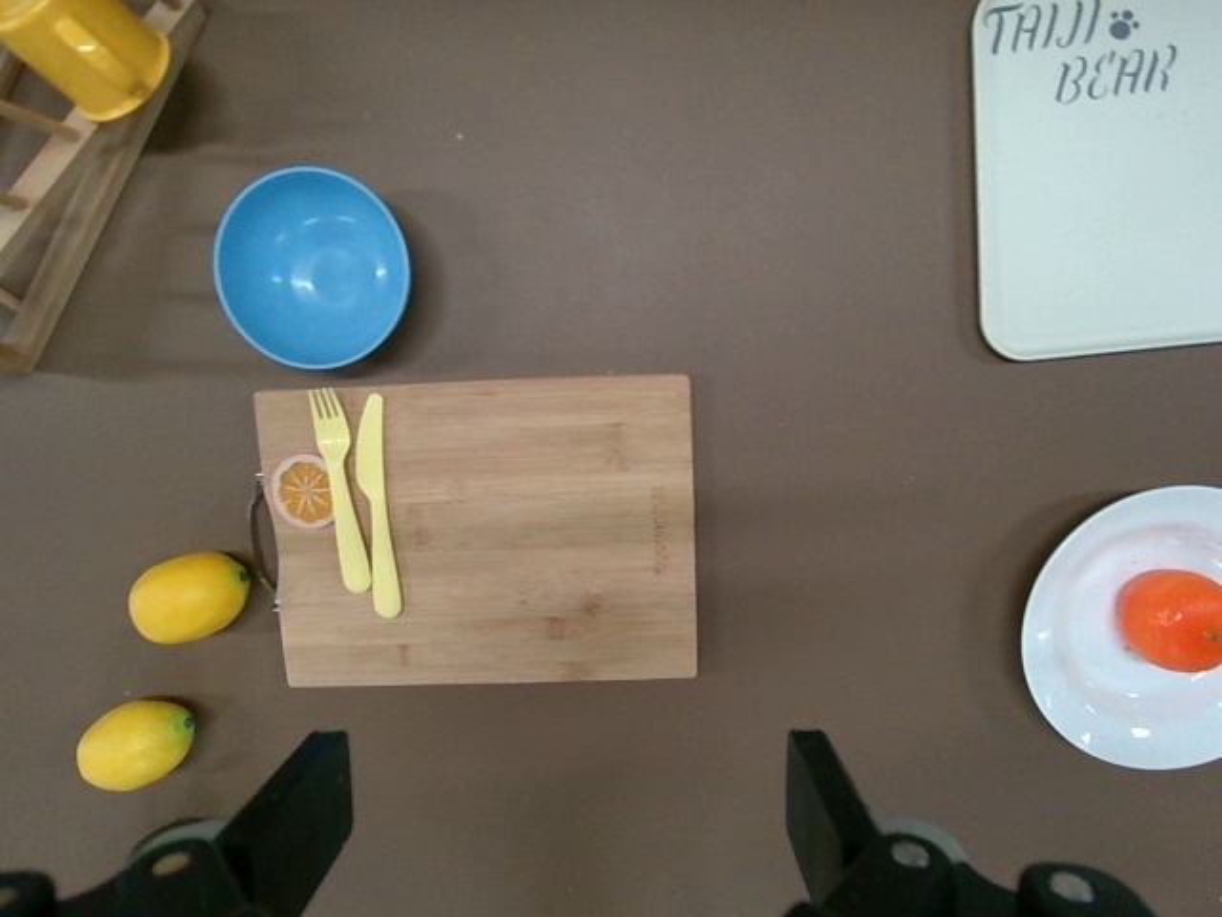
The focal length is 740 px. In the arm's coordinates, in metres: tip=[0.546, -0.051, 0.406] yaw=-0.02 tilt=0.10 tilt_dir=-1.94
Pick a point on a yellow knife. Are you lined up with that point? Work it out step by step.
Yellow knife: at (371, 449)
Where the gripper would land: (621, 452)
Offset right in the image ≈ -0.188 m
Offset up in the image ≈ 0.006 m
Image right, in the arm's axes = (cos(yaw), sin(yaw)) = (cos(-0.02), sin(-0.02)) = (1.000, -0.020)
Image up, in the arm's axes = (-sin(yaw), cos(yaw)) = (0.020, 1.000)
Move = offset right · image right + offset up · image up = -0.188 · (1.000, -0.020) + 0.006 · (0.020, 1.000) = (-0.188, 0.010) m
New position = tip + move = (0.546, -0.051) + (-0.188, 0.010) = (0.358, -0.041) m
Distance to move = √((-0.188)² + 0.010²) = 0.188 m
Lined up (within 0.02 m)? 0.188 ≥ 0.02, so no
